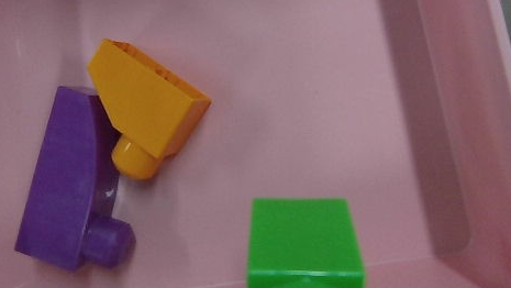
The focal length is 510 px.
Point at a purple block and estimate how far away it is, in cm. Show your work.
Location: (69, 229)
Opposite edges: (68, 269), (107, 117)
Size in the image = sqrt((107 - 68)^2 + (269 - 117)^2) = 157 px
Real size: about 8.5 cm
Depth = focal length * real size / size in the image = 510 * 8.5 / 157 = 27.6 cm
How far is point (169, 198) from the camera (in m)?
0.301
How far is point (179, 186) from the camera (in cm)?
30.0
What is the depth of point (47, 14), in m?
0.322
